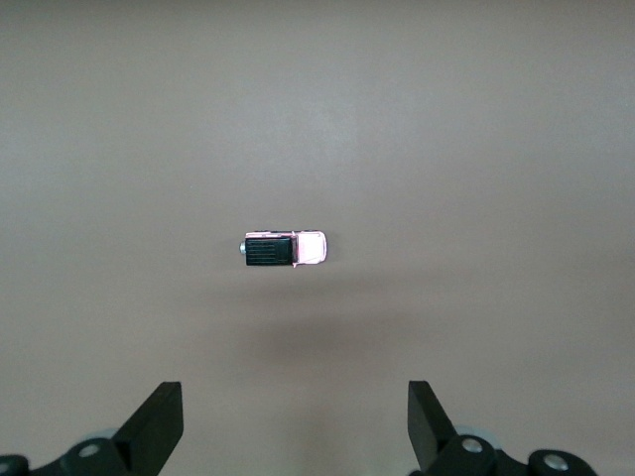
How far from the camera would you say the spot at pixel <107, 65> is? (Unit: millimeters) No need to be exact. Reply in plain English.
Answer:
Estimated at 588 millimeters.
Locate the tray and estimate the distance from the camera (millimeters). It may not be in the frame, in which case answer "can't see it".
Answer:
can't see it
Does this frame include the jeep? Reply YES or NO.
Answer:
YES
